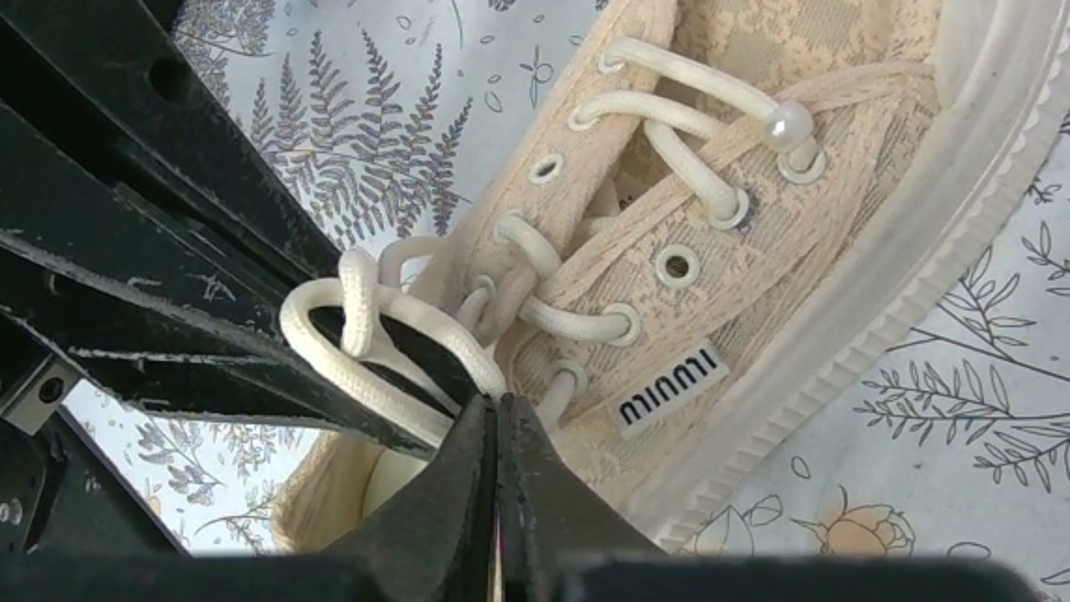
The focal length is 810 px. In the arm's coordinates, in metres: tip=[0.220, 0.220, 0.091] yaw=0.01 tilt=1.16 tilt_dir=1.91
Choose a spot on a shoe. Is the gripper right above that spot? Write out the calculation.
Shoe: at (719, 230)
Where the gripper would land: (573, 417)
Gap right in the image ≈ 0.032 m
Gap up in the image ≈ 0.036 m
Image right, in the arm's axes = (cos(yaw), sin(yaw)) = (cos(0.01), sin(0.01)) = (1.000, 0.010)
Image up, in the arm's axes = (-sin(yaw), cos(yaw)) = (-0.010, 1.000)
Move = gap right · image right + gap up · image up = 0.032 · (1.000, 0.010) + 0.036 · (-0.010, 1.000) = (0.032, 0.036) m
Goal = tip + move = (0.220, 0.220) + (0.032, 0.036) = (0.252, 0.256) m
Length of the move = √(0.032² + 0.036²) = 0.048 m
Lined up (within 0.02 m)? 0.048 ≥ 0.02, so no
